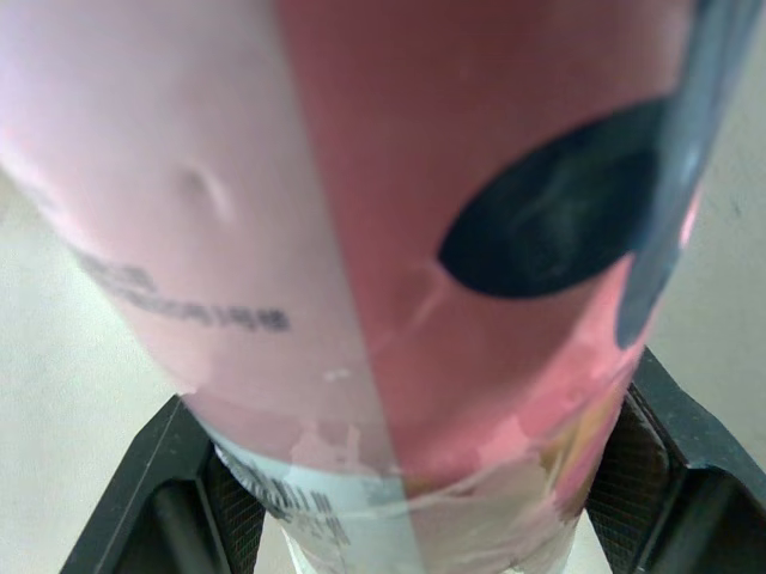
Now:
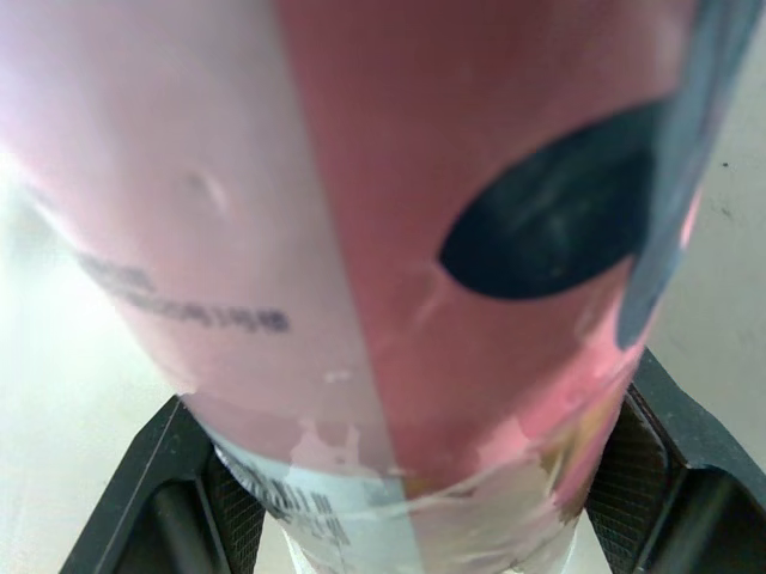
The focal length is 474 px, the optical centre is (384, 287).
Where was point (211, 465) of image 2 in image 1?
on the gripper
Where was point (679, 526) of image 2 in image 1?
on the gripper
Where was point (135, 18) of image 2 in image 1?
out of view
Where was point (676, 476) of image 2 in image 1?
on the gripper
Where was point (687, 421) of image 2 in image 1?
on the gripper
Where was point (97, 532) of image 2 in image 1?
on the gripper
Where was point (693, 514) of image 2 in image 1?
on the gripper
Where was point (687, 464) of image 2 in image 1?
on the gripper
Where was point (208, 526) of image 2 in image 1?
on the gripper
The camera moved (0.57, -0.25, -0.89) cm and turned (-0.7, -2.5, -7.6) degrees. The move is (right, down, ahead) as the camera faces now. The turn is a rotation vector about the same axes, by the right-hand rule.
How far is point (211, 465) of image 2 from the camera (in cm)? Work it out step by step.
Same point in image 1: it moves with the camera, so can't triangulate
Depth by eye ≈ 6.2 cm
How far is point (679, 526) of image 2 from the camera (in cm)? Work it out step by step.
Same point in image 1: it moves with the camera, so can't triangulate
Depth by eye ≈ 6.0 cm
